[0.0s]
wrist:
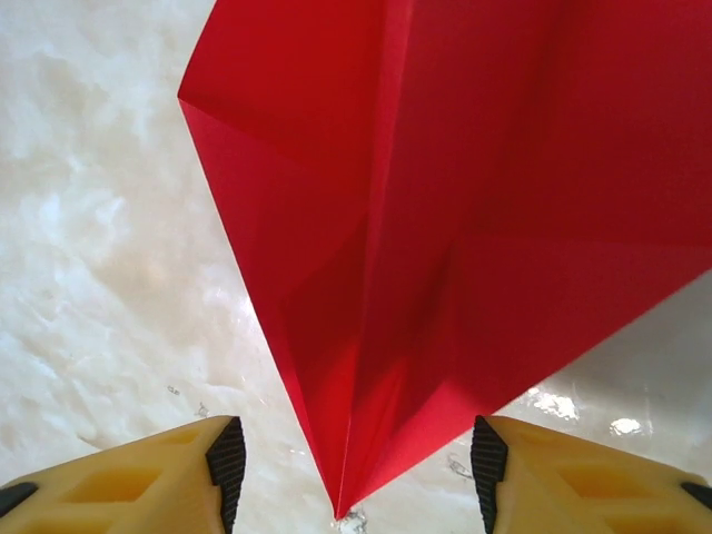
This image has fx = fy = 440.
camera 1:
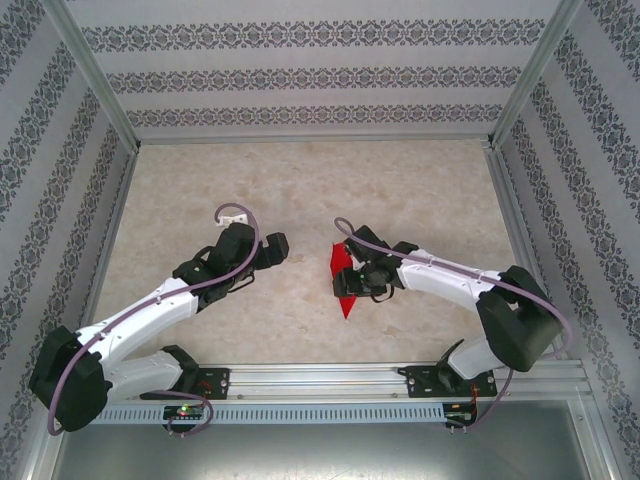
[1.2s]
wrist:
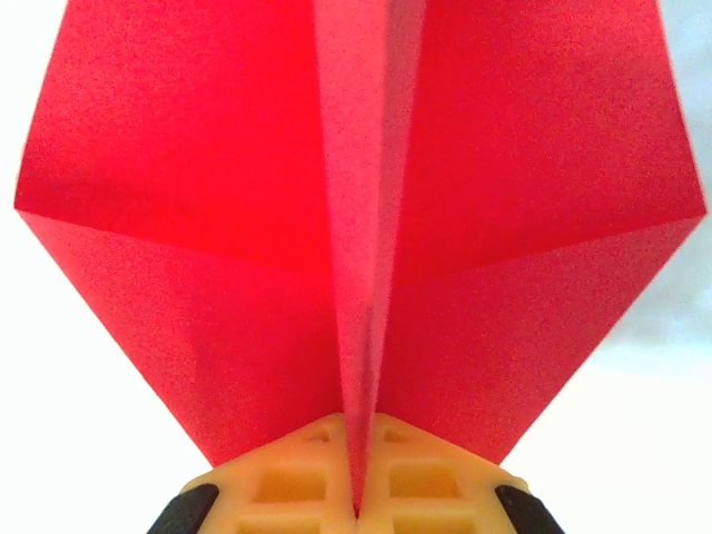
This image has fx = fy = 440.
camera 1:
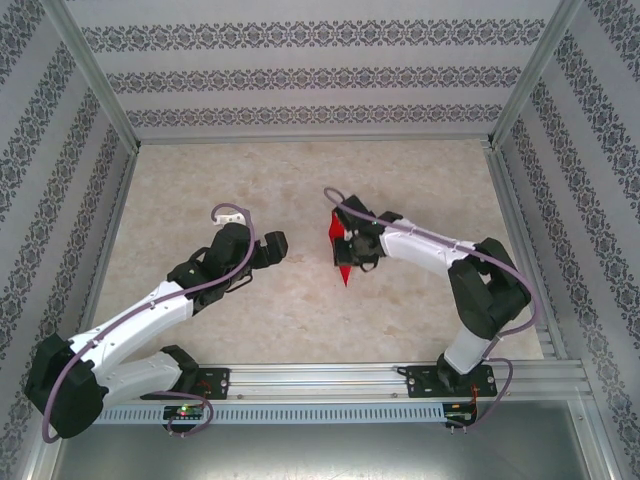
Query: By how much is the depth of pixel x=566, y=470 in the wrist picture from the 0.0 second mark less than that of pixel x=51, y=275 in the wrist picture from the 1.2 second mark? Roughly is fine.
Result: 0.08 m
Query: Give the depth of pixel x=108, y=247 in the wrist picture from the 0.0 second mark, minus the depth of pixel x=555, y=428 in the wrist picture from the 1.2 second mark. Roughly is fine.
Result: 0.03 m
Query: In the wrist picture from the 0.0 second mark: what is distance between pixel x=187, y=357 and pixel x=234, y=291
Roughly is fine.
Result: about 0.03 m
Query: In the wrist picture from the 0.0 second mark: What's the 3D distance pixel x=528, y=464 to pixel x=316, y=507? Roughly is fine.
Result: about 0.11 m
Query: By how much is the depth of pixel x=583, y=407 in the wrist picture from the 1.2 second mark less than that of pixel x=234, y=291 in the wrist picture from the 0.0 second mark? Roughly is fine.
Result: 0.02 m
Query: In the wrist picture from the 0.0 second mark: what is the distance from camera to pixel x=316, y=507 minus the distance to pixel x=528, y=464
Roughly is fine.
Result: about 0.08 m
